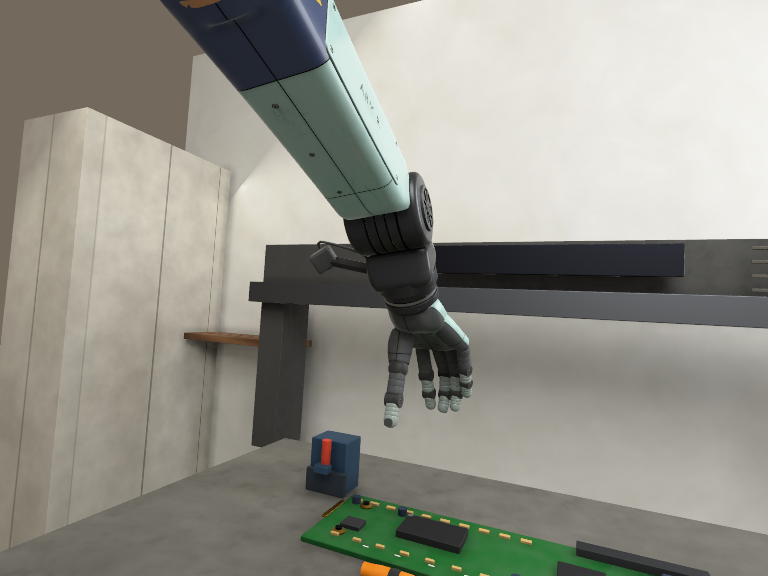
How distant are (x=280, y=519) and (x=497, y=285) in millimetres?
846

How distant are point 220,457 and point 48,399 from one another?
0.856m

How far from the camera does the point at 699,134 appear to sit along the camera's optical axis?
1.491 metres

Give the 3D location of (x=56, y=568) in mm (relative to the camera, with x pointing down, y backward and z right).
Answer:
(324, -502, -378)

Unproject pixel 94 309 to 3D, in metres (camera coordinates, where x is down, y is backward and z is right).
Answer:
(0.083, -1.669, -1.111)

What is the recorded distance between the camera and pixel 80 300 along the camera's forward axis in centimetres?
162.1

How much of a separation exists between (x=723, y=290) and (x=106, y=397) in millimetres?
2074

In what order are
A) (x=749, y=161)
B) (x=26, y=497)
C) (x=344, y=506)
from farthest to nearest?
(x=26, y=497) > (x=749, y=161) > (x=344, y=506)

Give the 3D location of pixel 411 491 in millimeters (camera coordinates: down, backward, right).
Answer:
(364, -779, 49)

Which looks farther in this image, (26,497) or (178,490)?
(26,497)

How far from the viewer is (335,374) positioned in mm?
1974

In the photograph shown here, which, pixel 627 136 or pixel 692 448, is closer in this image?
pixel 692 448

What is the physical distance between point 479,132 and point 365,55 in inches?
27.60

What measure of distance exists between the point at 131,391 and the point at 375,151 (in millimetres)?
1920

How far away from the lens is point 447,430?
5.757 ft

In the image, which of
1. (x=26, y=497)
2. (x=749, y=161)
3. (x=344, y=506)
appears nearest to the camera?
(x=344, y=506)

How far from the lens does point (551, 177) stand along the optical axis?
1.671m

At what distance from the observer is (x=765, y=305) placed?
959 mm

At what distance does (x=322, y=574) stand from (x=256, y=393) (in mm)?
1101

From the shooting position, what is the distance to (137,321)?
1837mm

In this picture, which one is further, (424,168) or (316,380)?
(316,380)

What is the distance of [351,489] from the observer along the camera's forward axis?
2.500 ft

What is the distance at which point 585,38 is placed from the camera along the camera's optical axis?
1660 millimetres
